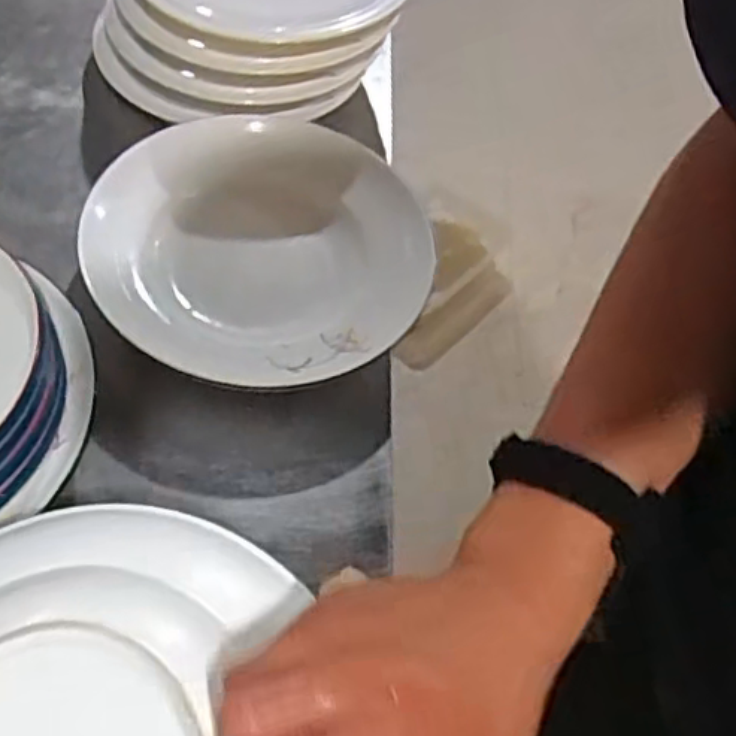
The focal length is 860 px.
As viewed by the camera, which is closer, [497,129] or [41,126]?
[41,126]

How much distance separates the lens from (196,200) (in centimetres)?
75.8

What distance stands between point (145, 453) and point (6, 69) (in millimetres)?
497

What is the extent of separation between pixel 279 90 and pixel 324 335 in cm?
27.2

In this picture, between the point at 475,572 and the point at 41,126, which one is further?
the point at 41,126

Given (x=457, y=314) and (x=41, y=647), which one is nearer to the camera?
(x=41, y=647)

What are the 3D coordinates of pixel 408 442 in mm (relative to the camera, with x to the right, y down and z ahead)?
(70, 133, 1654)

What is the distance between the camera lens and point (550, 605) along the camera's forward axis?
1.295 feet

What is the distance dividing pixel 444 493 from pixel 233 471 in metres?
0.95

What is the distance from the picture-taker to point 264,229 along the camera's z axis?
77.6cm

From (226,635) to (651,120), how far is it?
197.6cm

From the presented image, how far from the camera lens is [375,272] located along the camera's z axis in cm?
75.5

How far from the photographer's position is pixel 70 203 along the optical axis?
79.9 cm

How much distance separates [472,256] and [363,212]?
1.13 m

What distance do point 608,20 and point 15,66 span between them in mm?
1631

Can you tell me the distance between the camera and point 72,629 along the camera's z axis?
409 mm

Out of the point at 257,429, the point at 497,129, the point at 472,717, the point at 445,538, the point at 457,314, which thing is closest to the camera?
the point at 472,717

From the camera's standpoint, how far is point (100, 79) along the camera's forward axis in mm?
838

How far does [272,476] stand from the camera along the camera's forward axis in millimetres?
670

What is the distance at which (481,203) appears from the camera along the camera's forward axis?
1.94 m

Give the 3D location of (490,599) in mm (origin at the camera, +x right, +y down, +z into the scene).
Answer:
(50, 96, 389)

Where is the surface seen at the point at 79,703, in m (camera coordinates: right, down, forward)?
(-0.130, 0.149, 0.393)

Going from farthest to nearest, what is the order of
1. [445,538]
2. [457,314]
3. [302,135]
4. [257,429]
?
[457,314] > [445,538] > [302,135] > [257,429]
